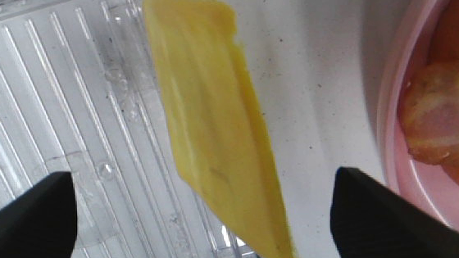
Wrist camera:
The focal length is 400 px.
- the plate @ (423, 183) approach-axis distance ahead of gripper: 4 centimetres.
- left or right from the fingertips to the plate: Right.
